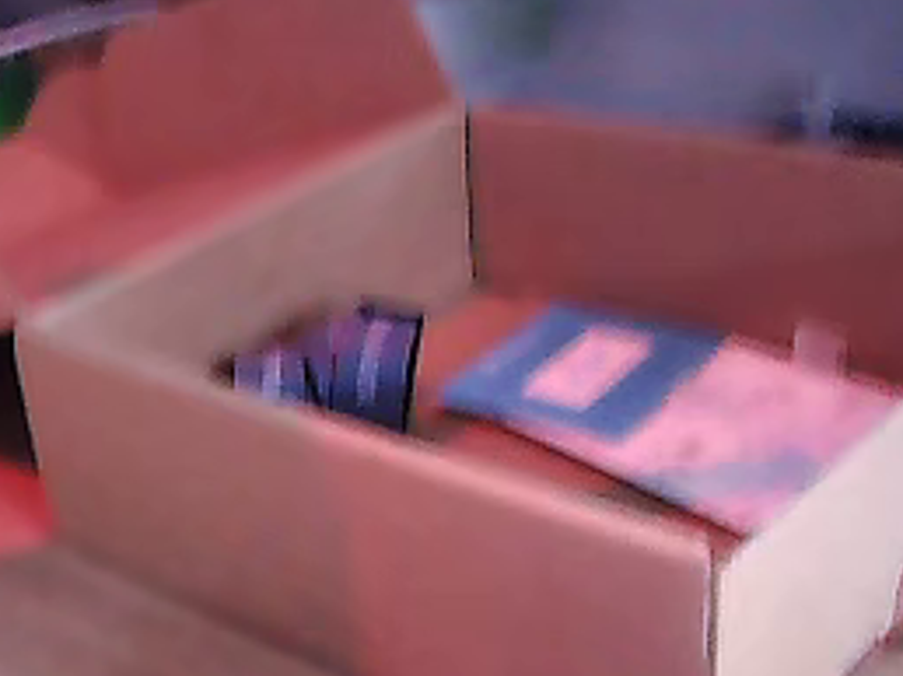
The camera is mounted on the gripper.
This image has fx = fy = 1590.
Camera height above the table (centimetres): 24
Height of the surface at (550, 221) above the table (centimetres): 3
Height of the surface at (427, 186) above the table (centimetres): 5
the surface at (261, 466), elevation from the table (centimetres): 5
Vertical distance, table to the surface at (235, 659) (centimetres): 0
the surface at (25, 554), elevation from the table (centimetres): 0
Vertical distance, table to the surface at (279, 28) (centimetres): 8
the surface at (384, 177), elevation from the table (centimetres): 6
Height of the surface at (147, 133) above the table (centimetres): 3
